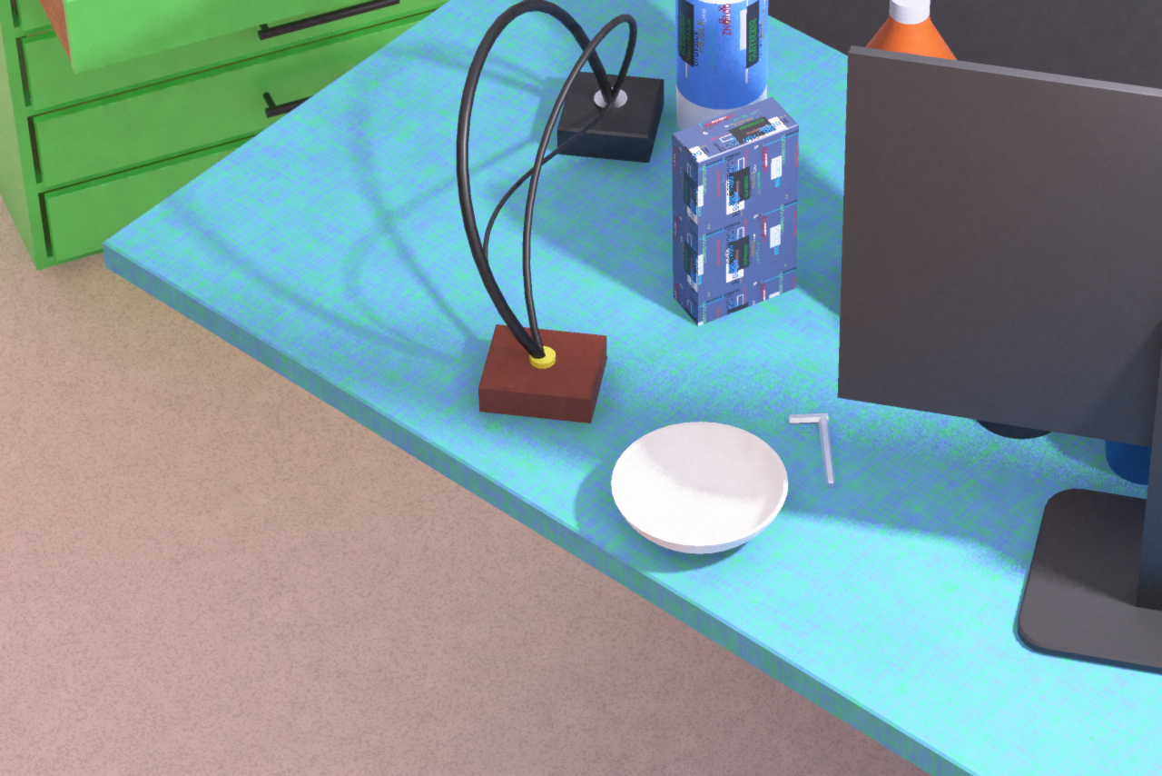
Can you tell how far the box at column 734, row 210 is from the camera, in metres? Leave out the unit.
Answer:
3.23
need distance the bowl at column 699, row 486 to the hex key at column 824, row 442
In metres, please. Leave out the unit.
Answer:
0.11
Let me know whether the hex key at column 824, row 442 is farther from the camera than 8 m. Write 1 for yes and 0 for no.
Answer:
0
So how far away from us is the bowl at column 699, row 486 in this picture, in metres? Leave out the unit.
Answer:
3.16
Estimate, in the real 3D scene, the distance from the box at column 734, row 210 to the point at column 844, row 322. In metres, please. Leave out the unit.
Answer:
0.29
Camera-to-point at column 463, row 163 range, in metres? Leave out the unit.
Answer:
3.16
